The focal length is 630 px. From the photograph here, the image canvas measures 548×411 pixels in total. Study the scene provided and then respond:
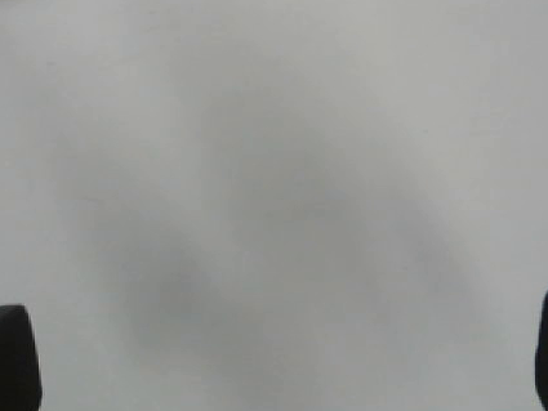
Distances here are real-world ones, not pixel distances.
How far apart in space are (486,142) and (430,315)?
9.3cm

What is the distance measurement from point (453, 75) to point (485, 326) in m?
0.13

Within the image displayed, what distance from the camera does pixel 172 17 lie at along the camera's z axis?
321 mm

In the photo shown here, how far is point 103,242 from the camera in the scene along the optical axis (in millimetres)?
308

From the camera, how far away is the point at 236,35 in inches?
12.70

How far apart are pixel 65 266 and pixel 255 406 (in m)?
0.11

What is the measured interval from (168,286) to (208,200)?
0.04 meters

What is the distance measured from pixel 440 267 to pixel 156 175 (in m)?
0.15

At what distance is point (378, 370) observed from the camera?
31.2cm

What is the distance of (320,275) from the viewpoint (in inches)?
12.37

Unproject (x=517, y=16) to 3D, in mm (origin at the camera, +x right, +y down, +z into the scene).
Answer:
(130, -101, 336)

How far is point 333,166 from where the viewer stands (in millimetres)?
320

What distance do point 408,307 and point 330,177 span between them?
0.07 metres

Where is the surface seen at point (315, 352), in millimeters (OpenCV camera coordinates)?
(20, 70, 310)

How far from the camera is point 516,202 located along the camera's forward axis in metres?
0.33

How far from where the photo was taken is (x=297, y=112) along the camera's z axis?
32.1 cm

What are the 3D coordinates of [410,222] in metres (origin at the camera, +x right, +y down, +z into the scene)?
(0.069, 0.008, 0.320)

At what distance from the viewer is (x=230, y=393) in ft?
1.00
